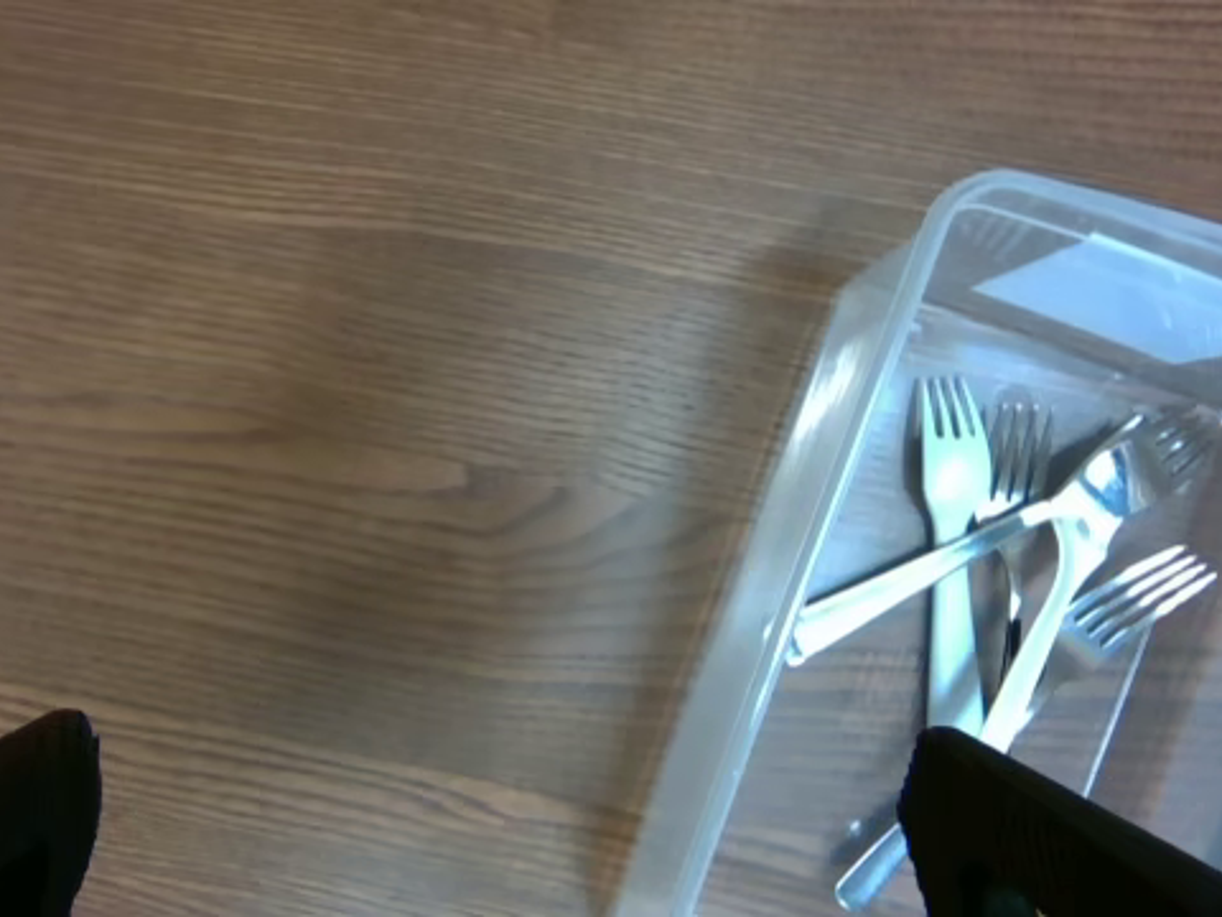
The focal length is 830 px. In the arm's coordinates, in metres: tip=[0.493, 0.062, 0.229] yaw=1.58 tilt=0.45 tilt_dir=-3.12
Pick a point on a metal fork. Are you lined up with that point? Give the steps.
Metal fork: pixel (1111, 615)
Going straight down, the gripper lands at: (509, 544)
Error right in the picture ≈ 0.239 m
Error up in the picture ≈ -0.024 m
Picture right, in the arm's axes = (cos(yaw), sin(yaw)) = (cos(1.58), sin(1.58)) = (-0.009, 1.000)
Picture up, in the arm's axes = (-sin(yaw), cos(yaw)) = (-1.000, -0.009)
Move = error right × picture right + error up × picture up = 0.239 × (-0.009, 1.000) + (-0.024) × (-1.000, -0.009) = (0.022, 0.239) m
Target = tip + move = (0.493, 0.062) + (0.022, 0.239) = (0.515, 0.301) m
Length of the move = √(0.022² + 0.239²) = 0.240 m
Lined up (within 0.02 m)? 0.240 ≥ 0.02, so no
